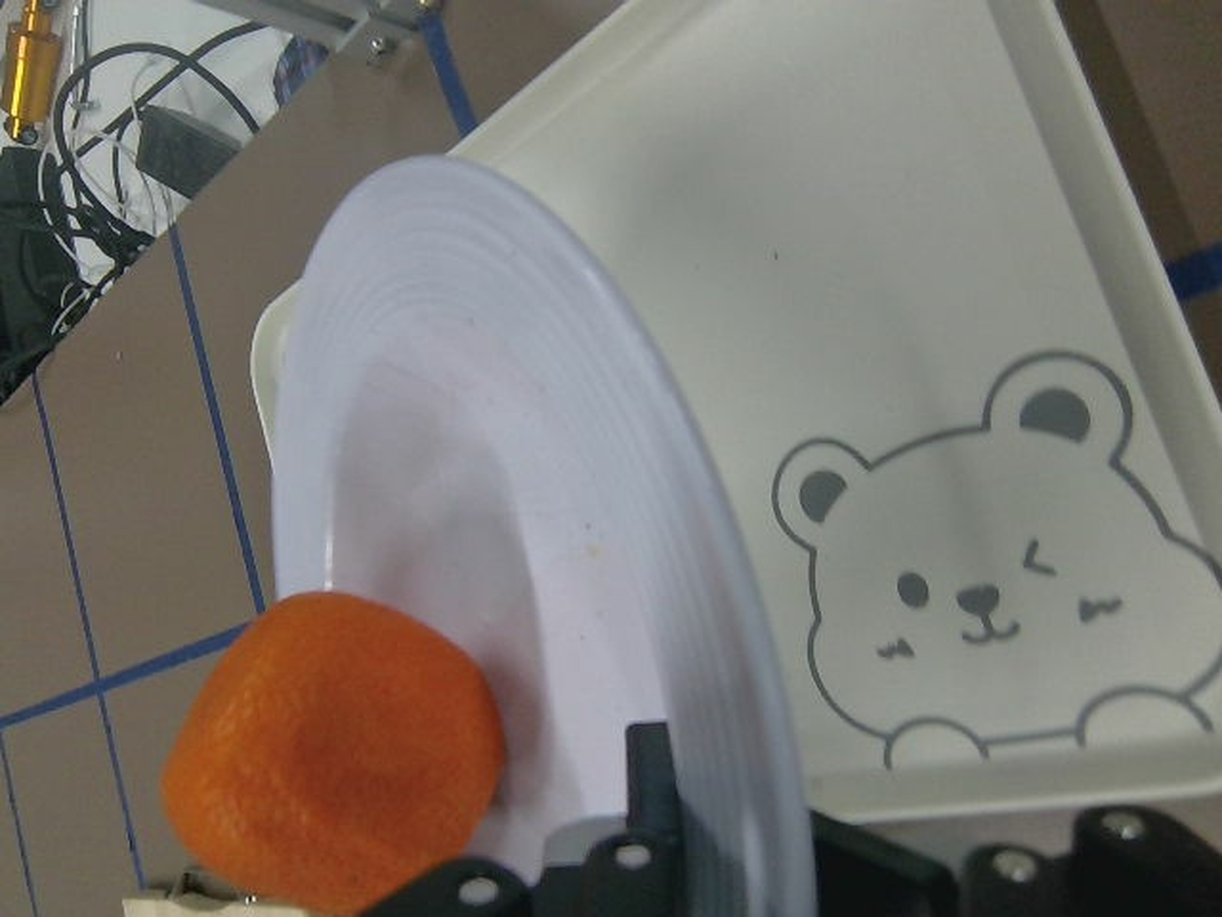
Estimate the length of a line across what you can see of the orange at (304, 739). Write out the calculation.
Actual size ~ 8.4 cm
Edge pixels: (208, 682), (468, 838)
Apparent size = sqrt((468 - 208)**2 + (838 - 682)**2) = 303 px
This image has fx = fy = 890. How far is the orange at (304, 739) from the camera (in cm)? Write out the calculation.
Distance = focal length * actual size / apparent size = 890 * 8.4 / 303 = 24.7 cm
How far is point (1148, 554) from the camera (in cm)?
22.1
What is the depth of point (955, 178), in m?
0.242
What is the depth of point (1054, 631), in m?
0.235
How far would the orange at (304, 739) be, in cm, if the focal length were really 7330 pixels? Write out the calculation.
Distance = focal length * actual size / apparent size = 7330 * 8.4 / 303 = 203.2 cm
